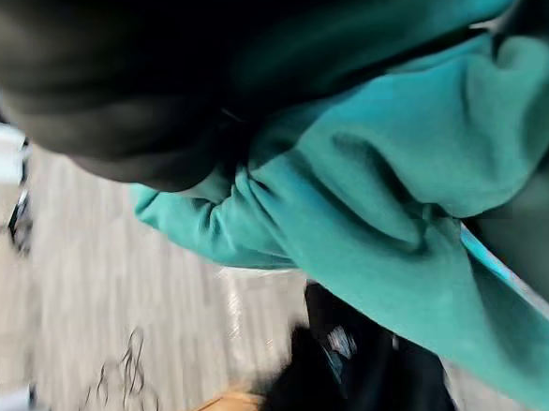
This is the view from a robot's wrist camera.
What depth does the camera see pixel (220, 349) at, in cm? It's 95.7 cm away.
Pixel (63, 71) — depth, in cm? 6.5 cm.
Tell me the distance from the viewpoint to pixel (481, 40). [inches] 3.0 in.
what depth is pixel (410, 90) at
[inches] Roughly 3.0 in from the viewpoint.
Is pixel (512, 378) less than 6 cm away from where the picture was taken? No
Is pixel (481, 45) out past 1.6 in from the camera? Yes
